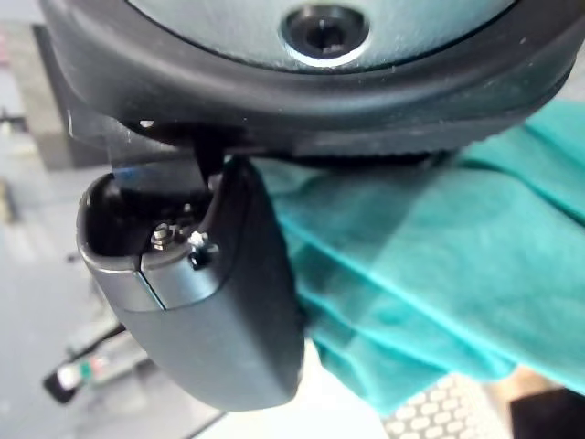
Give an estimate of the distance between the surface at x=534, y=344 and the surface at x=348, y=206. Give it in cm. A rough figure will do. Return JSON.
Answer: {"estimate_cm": 6}
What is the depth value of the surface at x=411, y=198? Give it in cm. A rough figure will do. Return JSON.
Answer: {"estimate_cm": 8}
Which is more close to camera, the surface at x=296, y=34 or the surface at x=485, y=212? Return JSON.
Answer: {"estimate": "surface at x=296, y=34"}
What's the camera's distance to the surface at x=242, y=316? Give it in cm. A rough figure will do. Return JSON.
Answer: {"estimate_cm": 6}
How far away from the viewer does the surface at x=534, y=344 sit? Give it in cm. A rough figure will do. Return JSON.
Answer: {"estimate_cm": 8}
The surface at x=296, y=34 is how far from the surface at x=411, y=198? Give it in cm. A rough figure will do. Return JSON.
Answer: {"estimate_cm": 6}
